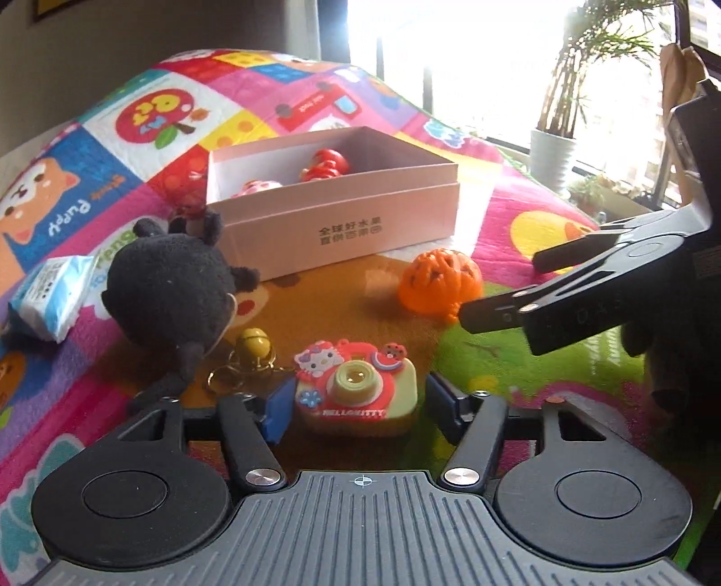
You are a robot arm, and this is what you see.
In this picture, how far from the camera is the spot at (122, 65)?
about 29.3 inches
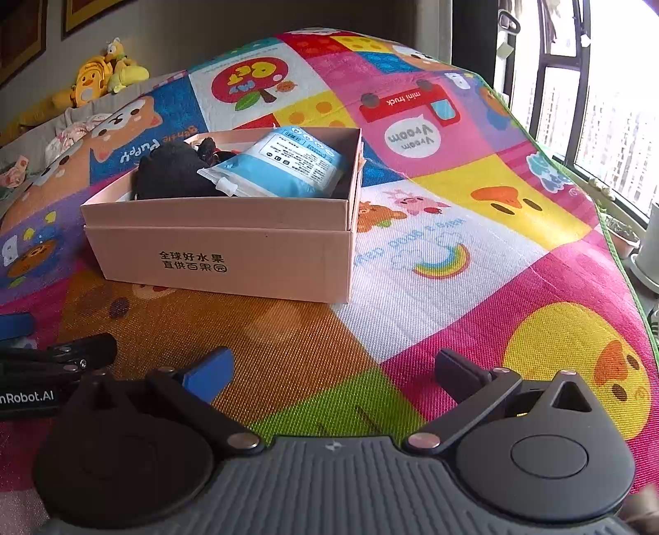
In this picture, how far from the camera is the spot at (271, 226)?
about 6.3 inches
